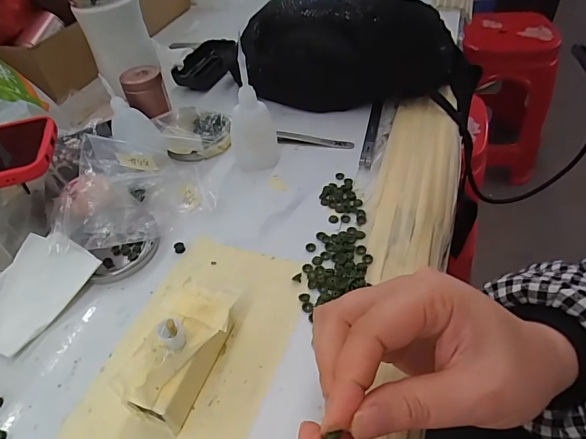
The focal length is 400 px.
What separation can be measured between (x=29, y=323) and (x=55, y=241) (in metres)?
0.06

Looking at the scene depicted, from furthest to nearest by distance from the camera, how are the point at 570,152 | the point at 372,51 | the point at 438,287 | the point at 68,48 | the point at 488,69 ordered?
the point at 570,152, the point at 488,69, the point at 68,48, the point at 372,51, the point at 438,287

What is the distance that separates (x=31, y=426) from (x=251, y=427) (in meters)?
0.14

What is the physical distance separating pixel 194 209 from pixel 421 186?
0.666 ft

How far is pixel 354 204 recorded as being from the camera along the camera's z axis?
13.79 inches

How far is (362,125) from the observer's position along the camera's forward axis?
0.43 m

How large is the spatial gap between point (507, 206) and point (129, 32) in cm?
150.0

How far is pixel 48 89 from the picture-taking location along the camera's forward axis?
51.5 cm

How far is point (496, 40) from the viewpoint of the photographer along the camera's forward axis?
130.4 centimetres

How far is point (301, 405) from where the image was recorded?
239mm

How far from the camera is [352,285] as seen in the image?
287mm

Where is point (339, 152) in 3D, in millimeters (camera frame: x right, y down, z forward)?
(47, -69, 409)

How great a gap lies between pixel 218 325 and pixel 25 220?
209mm

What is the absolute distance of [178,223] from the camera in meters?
0.34

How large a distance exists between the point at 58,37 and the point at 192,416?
1.534 ft

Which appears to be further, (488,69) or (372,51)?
(488,69)

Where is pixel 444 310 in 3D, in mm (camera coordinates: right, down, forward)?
(66, 40, 178)

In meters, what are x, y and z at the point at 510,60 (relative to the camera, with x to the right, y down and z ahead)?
(0.656, -0.481, 1.242)

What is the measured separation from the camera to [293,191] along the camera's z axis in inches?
14.59

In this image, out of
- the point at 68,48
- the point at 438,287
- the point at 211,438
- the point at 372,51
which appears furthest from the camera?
the point at 68,48

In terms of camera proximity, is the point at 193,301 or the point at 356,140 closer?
the point at 193,301

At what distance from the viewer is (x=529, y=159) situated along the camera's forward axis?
142.9cm

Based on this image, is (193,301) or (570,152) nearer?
(193,301)
